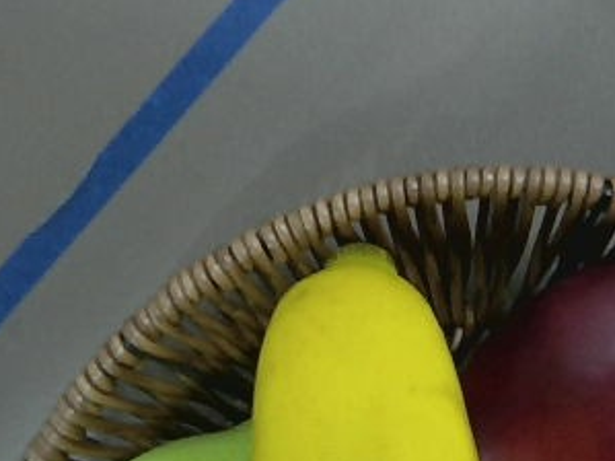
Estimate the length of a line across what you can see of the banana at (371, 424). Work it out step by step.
True size ≈ 3.3 cm
Edges: (254, 424), (467, 424)
Size in pixels = 467 - 254 = 213 px
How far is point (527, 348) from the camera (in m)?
0.189
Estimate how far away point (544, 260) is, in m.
0.216
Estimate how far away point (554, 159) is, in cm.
24.3
